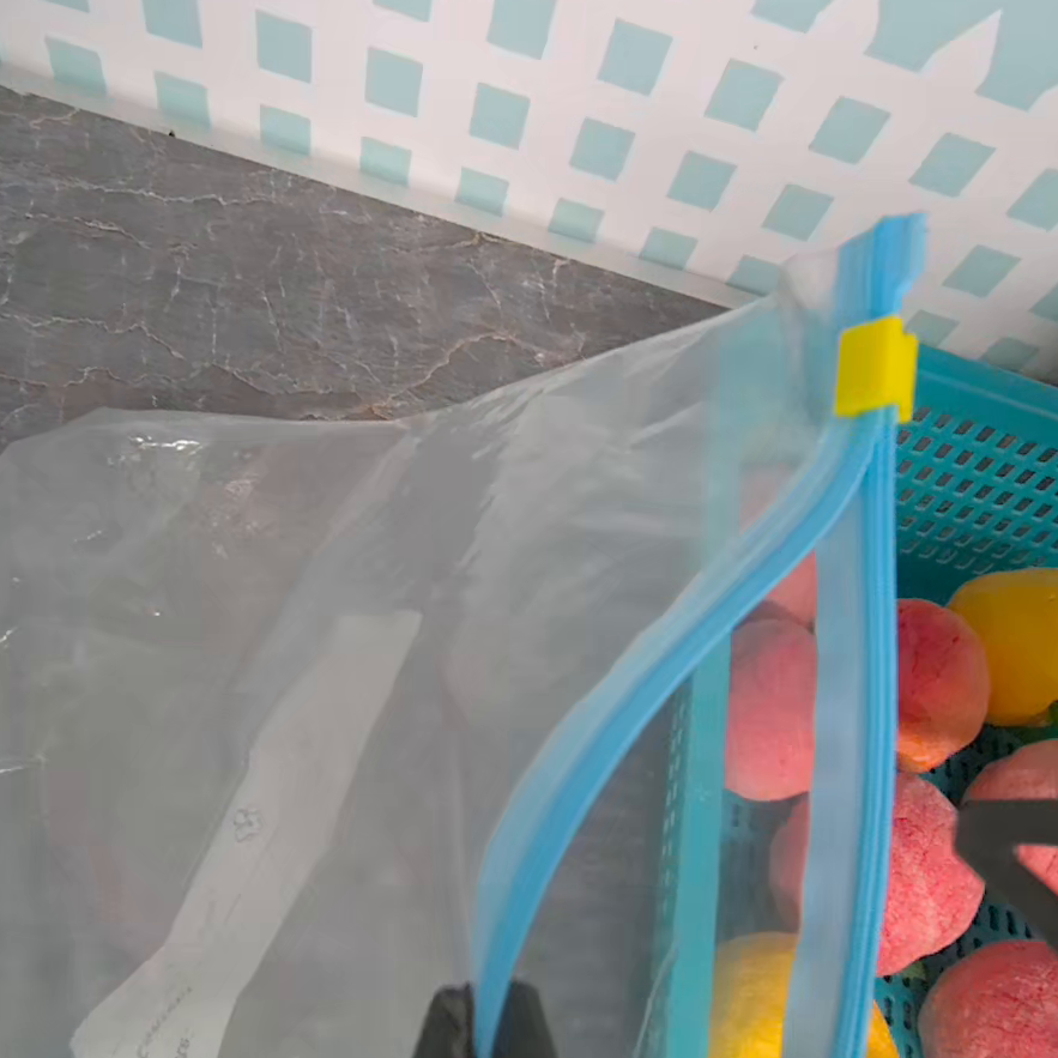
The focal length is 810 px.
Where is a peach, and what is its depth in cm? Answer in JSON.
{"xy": [945, 663], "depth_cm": 33.2}
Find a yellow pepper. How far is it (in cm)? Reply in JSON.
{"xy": [1050, 633], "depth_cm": 35.2}
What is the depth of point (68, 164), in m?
0.422
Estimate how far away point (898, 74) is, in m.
0.402
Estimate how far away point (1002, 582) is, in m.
0.379
